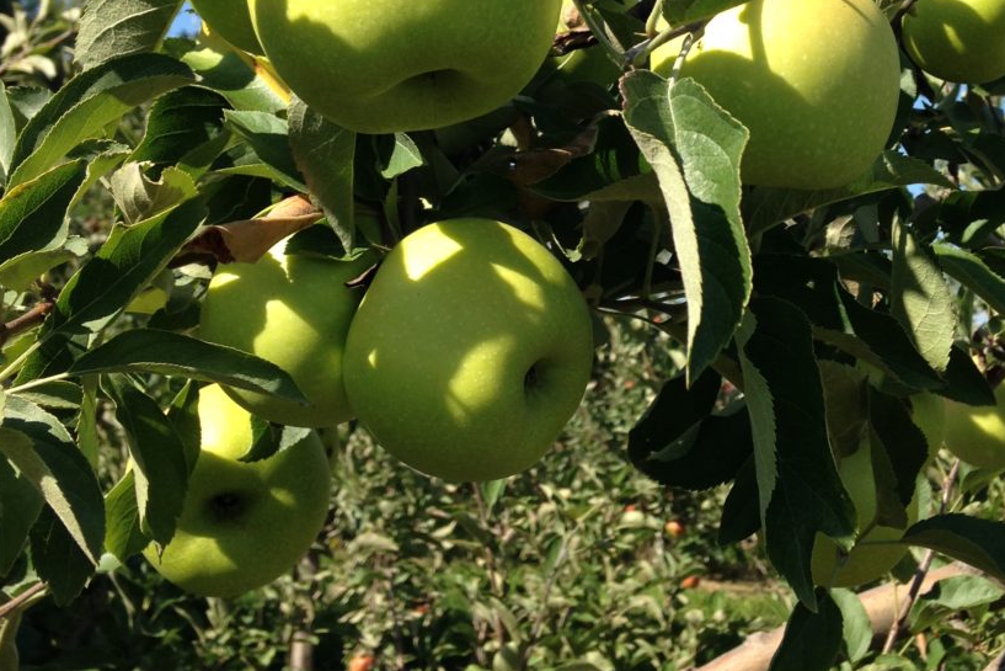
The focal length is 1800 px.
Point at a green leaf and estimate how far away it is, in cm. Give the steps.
Position in the image: (696, 202)
Endpoints: (672, 81), (725, 349)
Size in the image = sqrt((725 - 672)**2 + (349 - 81)**2) = 273 px
True size ~ 7.1 cm
Depth = focal length * true size / size in the image = 1800 * 7.1 / 273 = 46.8 cm
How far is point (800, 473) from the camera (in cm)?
55.8
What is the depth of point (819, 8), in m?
0.54
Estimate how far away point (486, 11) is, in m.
0.51
